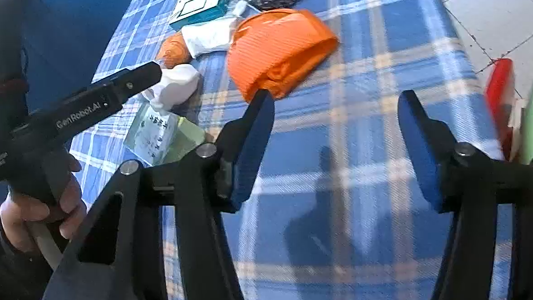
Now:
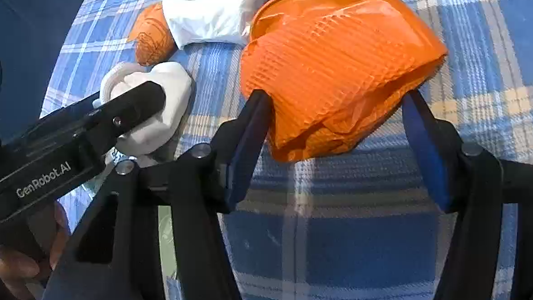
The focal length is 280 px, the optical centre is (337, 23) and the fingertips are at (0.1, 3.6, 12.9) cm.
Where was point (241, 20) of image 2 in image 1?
[229, 35]
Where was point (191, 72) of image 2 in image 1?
[200, 70]
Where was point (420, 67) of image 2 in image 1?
[316, 44]
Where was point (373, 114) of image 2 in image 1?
[295, 73]
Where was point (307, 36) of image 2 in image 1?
[260, 35]
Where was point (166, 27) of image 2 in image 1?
[185, 45]
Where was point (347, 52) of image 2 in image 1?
[278, 40]
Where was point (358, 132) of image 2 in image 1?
[287, 81]
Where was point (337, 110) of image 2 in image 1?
[271, 68]
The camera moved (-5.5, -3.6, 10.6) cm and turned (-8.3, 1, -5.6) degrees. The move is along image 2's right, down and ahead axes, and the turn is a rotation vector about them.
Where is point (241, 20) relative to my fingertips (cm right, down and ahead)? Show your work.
Same point in image 1: (229, 35)
Lens distortion: small
With the camera's turn undone = (229, 35) rotated by (8.3, -1, 5.6) degrees = (224, -17)
Shift in y = -17 - 20 = -37 px
Pixels from centre = -17 - 23 = -40 px
Depth = (focal length * move down - pixels from centre * move ahead) / shift = (280 * (-3.6) - (-40) * 10.6) / (-37) = (-1008 - (-424)) / (-37) = -584 / (-37) = 15.8 cm
Right of the camera ~ -5.7 cm
Down from the camera ~ -0.2 cm
Offset = (right, down, depth) - fingertips = (-5.7, -0.2, 15.8) - (0.1, 3.6, 12.9) = (-5.8, -3.8, 2.9) cm
Between the fingers? no
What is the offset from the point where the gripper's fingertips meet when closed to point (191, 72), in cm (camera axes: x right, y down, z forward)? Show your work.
Same point in image 1: (200, 70)
Lens distortion: significant, but it mostly cancels in the depth
With the camera's turn undone = (200, 70) rotated by (8.3, -1, 5.6) degrees = (193, 16)
Shift in y = 16 - 72 = -56 px
Pixels from centre = 16 - 23 = -7 px
Depth = (focal length * move down - pixels from centre * move ahead) / shift = (280 * (-3.6) - (-7) * 10.6) / (-56) = (-1008 - (-74.2)) / (-56) = -933.8 / (-56) = 16.7 cm
Right of the camera ~ -9.8 cm
Down from the camera ~ 3.3 cm
Offset = (right, down, depth) - fingertips = (-9.8, 3.3, 16.7) - (0.1, 3.6, 12.9) = (-9.9, -0.3, 3.8) cm
Between the fingers? no
